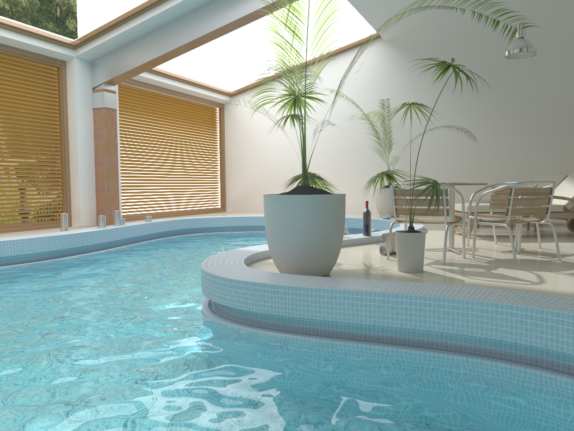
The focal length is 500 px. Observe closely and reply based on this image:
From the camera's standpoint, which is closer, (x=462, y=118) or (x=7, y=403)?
(x=7, y=403)

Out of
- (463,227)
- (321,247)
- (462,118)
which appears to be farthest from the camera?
(462,118)

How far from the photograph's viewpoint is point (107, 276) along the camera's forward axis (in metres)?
5.43

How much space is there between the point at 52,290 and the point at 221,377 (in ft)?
9.51

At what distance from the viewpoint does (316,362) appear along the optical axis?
274 cm

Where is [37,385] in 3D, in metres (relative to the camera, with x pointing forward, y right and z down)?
(2.46, -1.23, 0.84)

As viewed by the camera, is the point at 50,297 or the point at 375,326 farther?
the point at 50,297

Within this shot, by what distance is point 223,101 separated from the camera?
13.6m

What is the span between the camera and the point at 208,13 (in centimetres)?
811

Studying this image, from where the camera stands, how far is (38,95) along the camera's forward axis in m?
8.76

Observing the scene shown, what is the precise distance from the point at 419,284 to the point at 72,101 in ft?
25.9

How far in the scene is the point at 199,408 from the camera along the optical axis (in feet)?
7.14

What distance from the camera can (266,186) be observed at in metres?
13.4

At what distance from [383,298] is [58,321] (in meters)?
2.35

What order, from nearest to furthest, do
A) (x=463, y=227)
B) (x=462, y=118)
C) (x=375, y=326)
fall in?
(x=375, y=326), (x=463, y=227), (x=462, y=118)

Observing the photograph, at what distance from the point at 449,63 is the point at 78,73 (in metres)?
7.31

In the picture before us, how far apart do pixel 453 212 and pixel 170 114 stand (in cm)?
860

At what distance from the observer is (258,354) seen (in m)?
2.86

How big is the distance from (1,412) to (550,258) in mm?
4553

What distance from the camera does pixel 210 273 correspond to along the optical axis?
12.0 feet

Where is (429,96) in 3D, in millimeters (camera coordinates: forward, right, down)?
(11506, 3302, -2744)

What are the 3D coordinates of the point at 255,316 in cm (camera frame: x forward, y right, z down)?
(345, -22, 70)

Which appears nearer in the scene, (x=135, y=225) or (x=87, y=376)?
(x=87, y=376)
